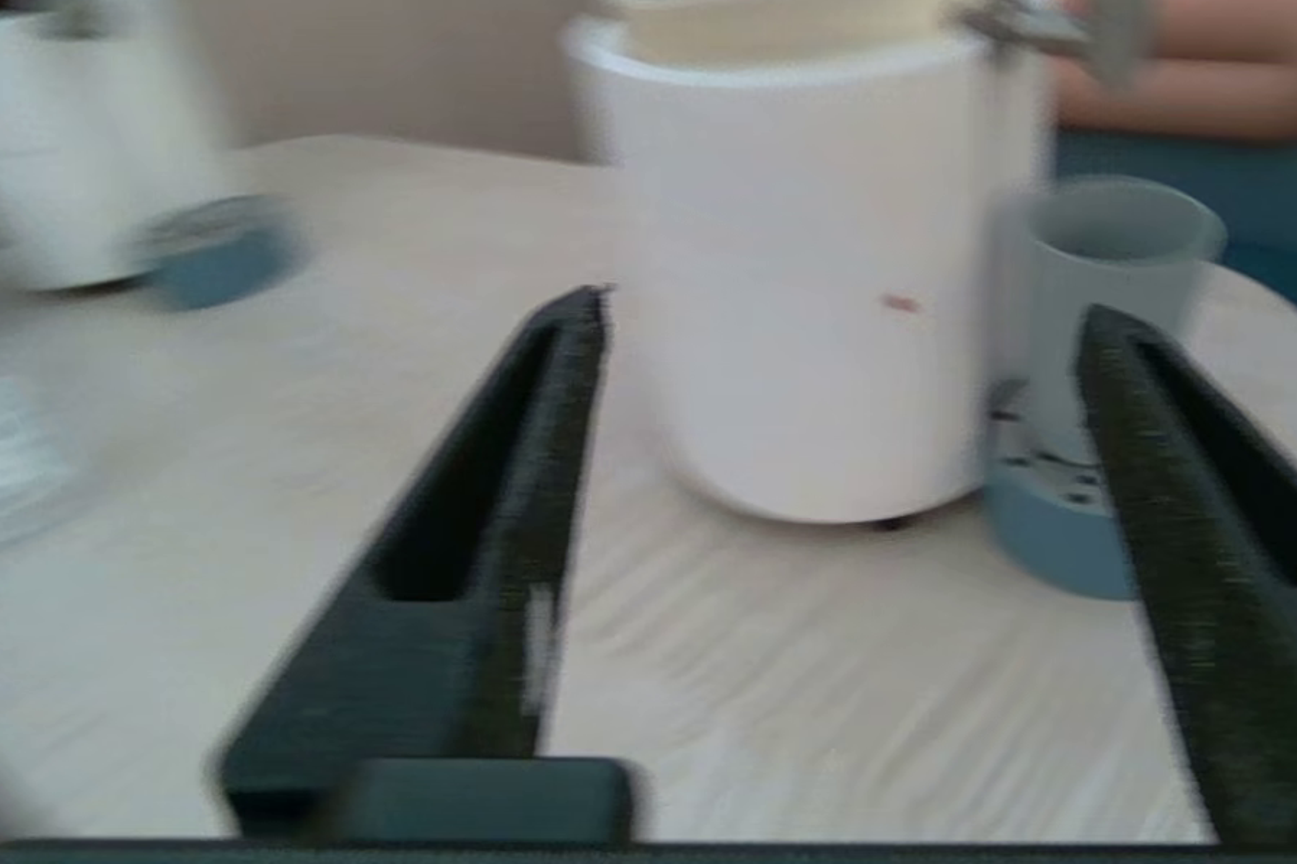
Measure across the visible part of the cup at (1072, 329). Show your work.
Physical size ≈ 12.1 cm
Endpoints: (1028, 417), (1149, 182)
Size in pixels = √((1149 - 1028)² + (417 - 182)²) = 264 px
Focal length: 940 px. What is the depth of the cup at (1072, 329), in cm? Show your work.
Distance = focal length × physical size / size in pixels = 940 × 12.1 / 264 = 43.1 cm
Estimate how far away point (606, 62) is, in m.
0.43
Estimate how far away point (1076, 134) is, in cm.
134.5
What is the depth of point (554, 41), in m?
1.47
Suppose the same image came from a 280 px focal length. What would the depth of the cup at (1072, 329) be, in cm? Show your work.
Distance = focal length × physical size / size in pixels = 280 × 12.1 / 264 = 12.8 cm
